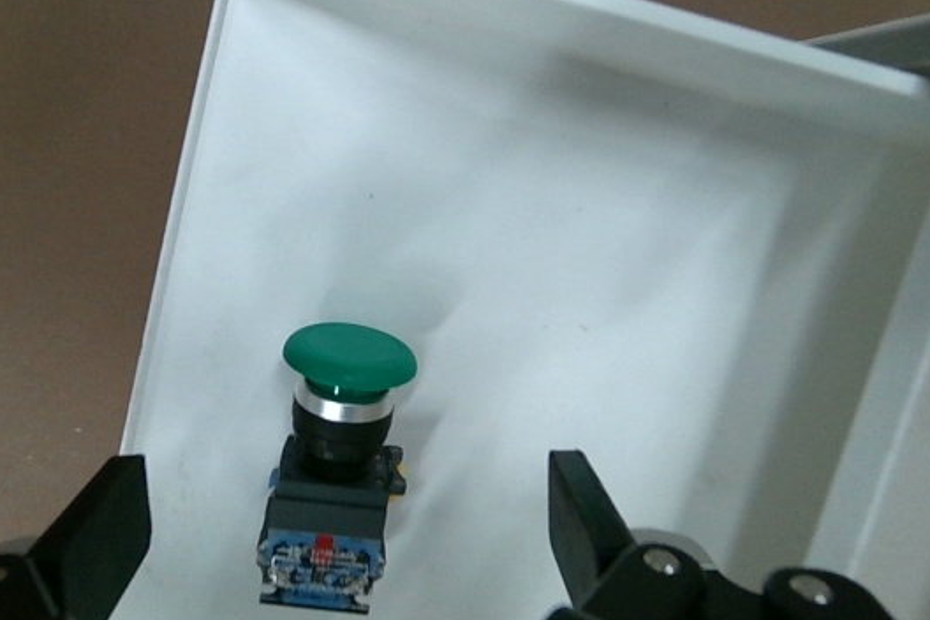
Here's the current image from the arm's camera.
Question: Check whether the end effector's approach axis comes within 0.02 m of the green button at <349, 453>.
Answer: Yes

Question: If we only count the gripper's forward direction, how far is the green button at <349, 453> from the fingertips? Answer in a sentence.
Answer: The remaining forward travel before the fingers are even with the green button at <349, 453> is 2.4 cm.

